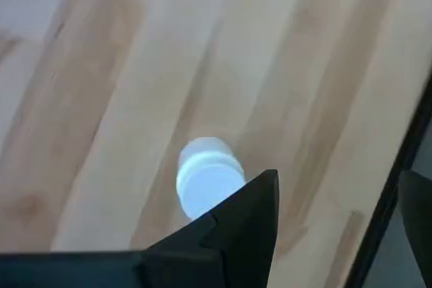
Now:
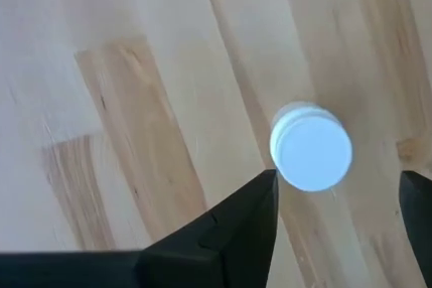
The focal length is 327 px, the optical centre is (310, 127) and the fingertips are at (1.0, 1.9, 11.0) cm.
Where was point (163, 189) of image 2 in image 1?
[50, 134]
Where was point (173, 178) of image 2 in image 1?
[69, 131]
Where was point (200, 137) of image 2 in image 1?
[123, 114]
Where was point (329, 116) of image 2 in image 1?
[241, 174]
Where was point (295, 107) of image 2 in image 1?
[217, 147]
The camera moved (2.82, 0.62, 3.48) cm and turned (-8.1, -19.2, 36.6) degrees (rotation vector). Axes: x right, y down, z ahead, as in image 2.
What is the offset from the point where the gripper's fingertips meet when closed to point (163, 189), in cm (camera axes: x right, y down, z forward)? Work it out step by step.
In image 1: (50, 134)
Lens distortion: small
Corrected for the turn = (50, 134) rotated by (8.1, 19.2, -36.6) degrees = (223, 189)
Shift in x = 223 - 163 = 60 px
Pixels from centre = 223 - 310 = -87 px
Depth = (focal length * move right - pixels from centre * move ahead) / shift = (327 * 2.82 - (-87) * 3.48) / 60 = (922.14 - (-302.76)) / 60 = 1224.9 / 60 = 20.4 cm
Right of the camera = (x - centre x) * depth / focal length = (163 - 310) * 20.4 / 327 = -9.2 cm
Down from the camera = (y - centre y) * depth / focal length = (189 - 127) * 20.4 / 327 = 3.9 cm
From the fingertips = (right, down, depth) - fingertips = (-9.2, 3.9, 20.4) - (1.0, 1.9, 11.0) = (-10.2, 2.0, 9.4) cm
Between the fingers? no
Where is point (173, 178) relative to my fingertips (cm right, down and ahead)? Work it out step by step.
In image 1: (69, 131)
Lens distortion: small
Corrected for the turn = (69, 131) rotated by (8.1, 19.2, -36.6) degrees = (232, 179)
Shift in x = 232 - 173 = 59 px
Pixels from centre = 232 - 310 = -78 px
Depth = (focal length * move right - pixels from centre * move ahead) / shift = (327 * 2.82 - (-78) * 3.48) / 59 = (922.14 - (-271.44)) / 59 = 1193.58 / 59 = 20.2 cm
Right of the camera = (x - centre x) * depth / focal length = (173 - 310) * 20.2 / 327 = -8.5 cm
Down from the camera = (y - centre y) * depth / focal length = (178 - 127) * 20.2 / 327 = 3.2 cm
From the fingertips = (right, down, depth) - fingertips = (-8.5, 3.2, 20.2) - (1.0, 1.9, 11.0) = (-9.5, 1.3, 9.2) cm
Between the fingers? no
